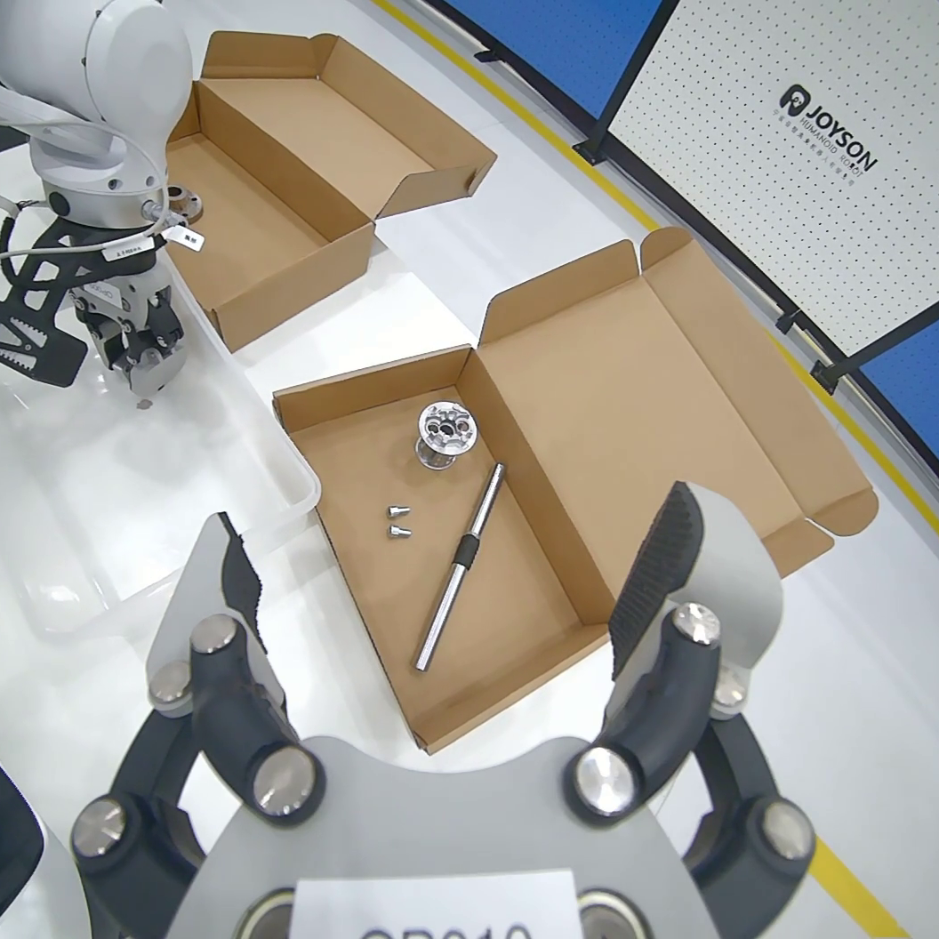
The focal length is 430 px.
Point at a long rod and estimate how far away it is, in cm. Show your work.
Pixel: (467, 549)
Opposite edges: (418, 670), (501, 463)
Apparent span = sqrt((501 - 418)**2 + (670 - 463)**2) = 223 px
Actual span ~ 21.3 cm
Depth = focal length * actual span / apparent span = 430 * 21.3 / 223 = 41.1 cm
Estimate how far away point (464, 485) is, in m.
0.453
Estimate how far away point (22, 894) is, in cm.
25.2
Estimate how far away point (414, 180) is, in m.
0.495
